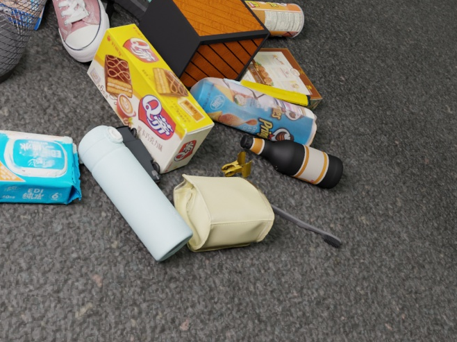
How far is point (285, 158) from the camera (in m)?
1.077
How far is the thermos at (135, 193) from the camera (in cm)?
91.0
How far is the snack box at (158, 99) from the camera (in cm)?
103.0
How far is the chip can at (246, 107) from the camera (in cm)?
114.0
